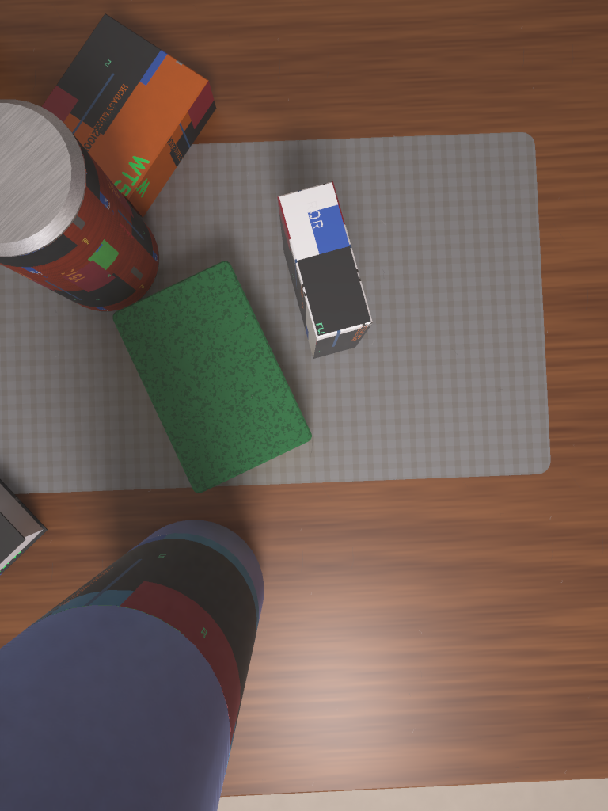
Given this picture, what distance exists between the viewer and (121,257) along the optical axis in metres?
0.279

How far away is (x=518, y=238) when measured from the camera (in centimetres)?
34.1

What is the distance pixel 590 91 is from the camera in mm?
344

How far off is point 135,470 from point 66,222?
16.4cm

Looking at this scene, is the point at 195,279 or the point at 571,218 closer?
the point at 195,279

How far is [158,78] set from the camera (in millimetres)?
314

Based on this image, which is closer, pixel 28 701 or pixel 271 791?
pixel 28 701

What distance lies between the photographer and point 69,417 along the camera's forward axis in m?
0.338

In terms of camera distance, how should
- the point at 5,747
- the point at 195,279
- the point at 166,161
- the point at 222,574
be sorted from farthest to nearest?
the point at 166,161, the point at 195,279, the point at 222,574, the point at 5,747

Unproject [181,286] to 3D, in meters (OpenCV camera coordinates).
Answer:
(-0.068, -0.067, 0.301)

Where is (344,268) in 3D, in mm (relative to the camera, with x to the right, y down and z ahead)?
(19, -65, 253)

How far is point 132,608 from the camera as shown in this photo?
182 millimetres

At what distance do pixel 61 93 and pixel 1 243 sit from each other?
5.96 inches

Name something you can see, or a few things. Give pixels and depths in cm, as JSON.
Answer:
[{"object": "can", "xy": [67, 215], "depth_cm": 22.1}]

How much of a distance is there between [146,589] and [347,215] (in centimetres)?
25.1

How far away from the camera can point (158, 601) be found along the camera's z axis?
0.195 m

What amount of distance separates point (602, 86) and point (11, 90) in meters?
0.378

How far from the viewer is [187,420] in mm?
299
